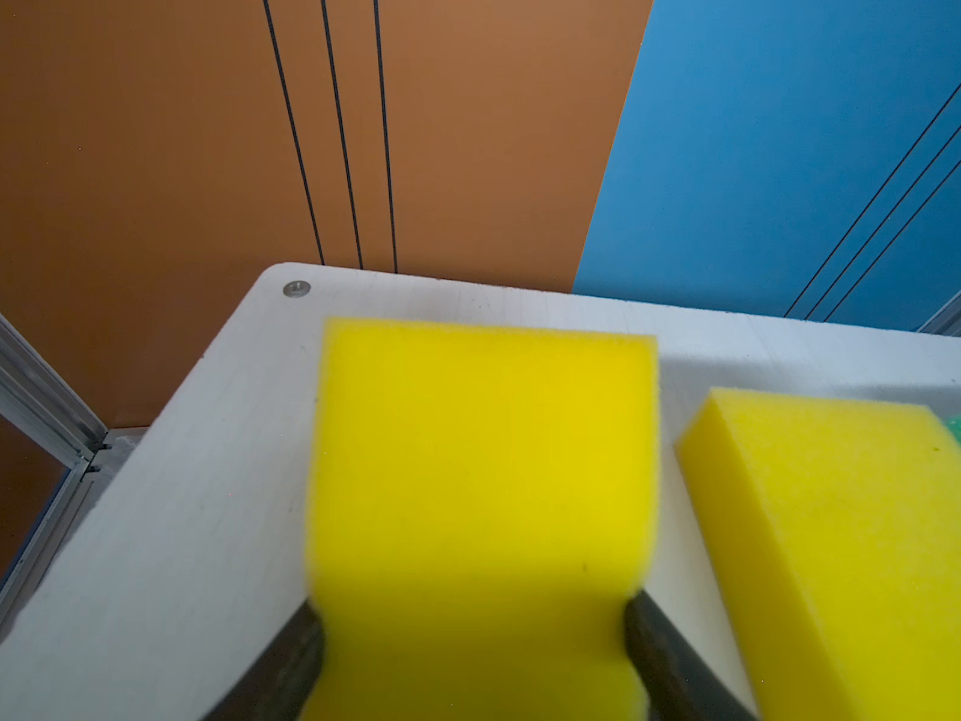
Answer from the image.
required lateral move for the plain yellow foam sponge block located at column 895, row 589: Right.
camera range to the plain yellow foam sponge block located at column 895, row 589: 0.090 metres.
